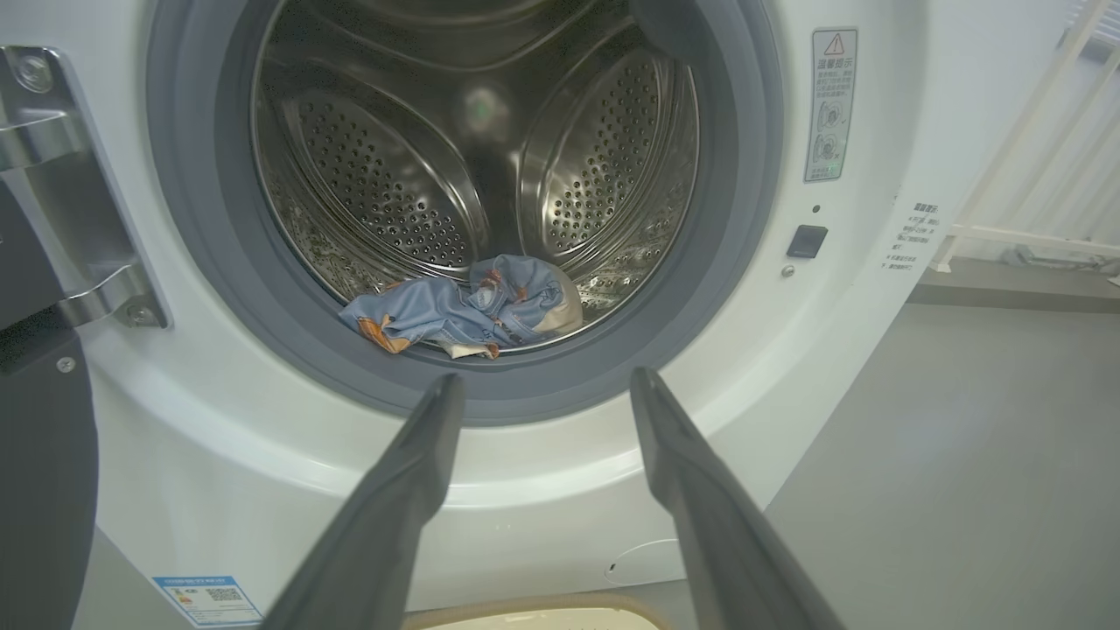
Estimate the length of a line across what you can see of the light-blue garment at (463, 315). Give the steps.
Real size ≈ 18.1 cm
Opposite edges: (372, 340), (573, 285)
Size in pixels = sqrt((573 - 372)^2 + (340 - 285)^2) = 208 px
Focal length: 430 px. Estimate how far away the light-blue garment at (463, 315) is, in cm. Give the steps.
Depth = focal length * real size / size in pixels = 430 * 18.1 / 208 = 37.4 cm
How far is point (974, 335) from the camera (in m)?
1.250
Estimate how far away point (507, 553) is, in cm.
40.7
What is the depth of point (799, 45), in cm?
21.1
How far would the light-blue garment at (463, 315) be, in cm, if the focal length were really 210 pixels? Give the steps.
Depth = focal length * real size / size in pixels = 210 * 18.1 / 208 = 18.3 cm
